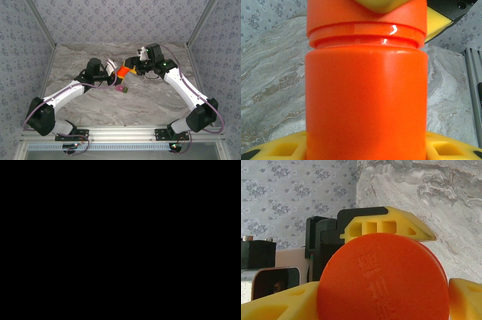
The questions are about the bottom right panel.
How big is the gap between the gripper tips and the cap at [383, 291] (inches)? around 0.6 inches
